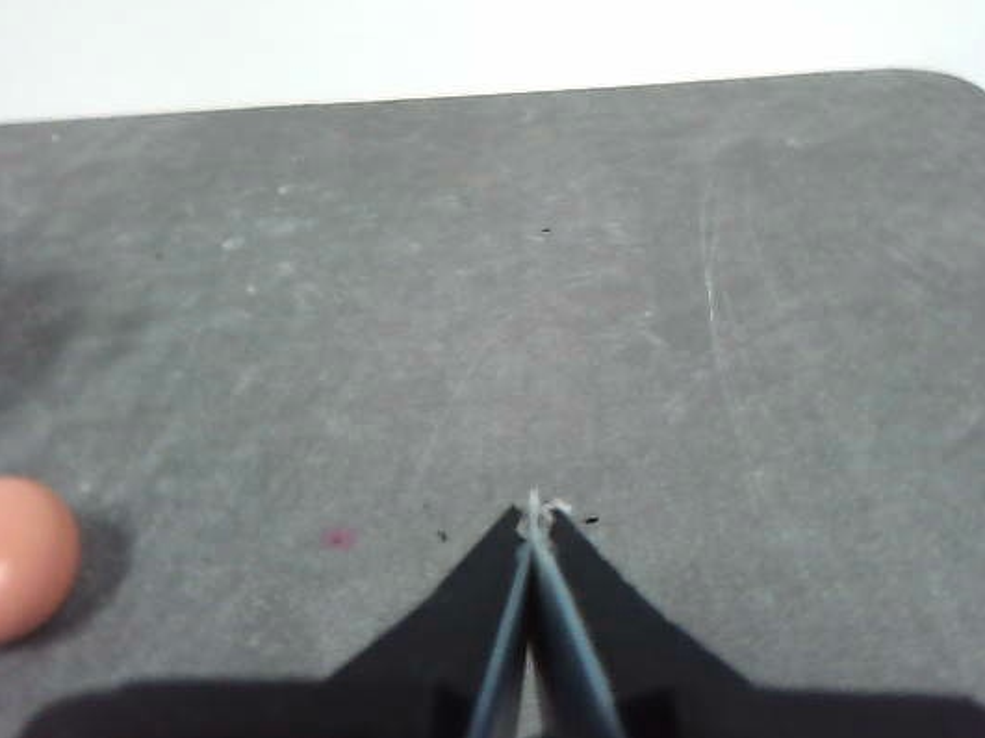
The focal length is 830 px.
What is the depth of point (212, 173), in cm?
58.5
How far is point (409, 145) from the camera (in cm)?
62.0
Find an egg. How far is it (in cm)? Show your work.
Position in the image: (2, 560)
Edges: (7, 475), (7, 642)
Apparent size = 642 − 475 = 167 px
Physical size ≈ 5.4 cm
Depth = focal length × physical size / apparent size = 830 × 5.4 / 167 = 26.8 cm
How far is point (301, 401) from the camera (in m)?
0.360
